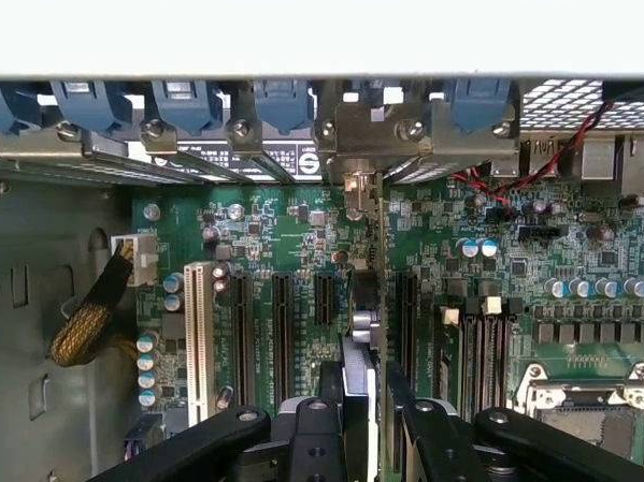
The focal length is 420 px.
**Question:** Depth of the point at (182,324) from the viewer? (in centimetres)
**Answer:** 20.9 centimeters.

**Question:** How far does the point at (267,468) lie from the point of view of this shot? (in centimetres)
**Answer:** 9.5 centimeters.

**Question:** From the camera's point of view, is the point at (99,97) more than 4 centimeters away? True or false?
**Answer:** True.

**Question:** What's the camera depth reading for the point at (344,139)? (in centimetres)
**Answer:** 10.0 centimeters.

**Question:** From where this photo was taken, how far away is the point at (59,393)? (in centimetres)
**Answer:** 16.6 centimeters.

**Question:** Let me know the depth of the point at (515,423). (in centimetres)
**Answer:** 9.8 centimeters.

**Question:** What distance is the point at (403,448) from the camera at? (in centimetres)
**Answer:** 10.3 centimeters.

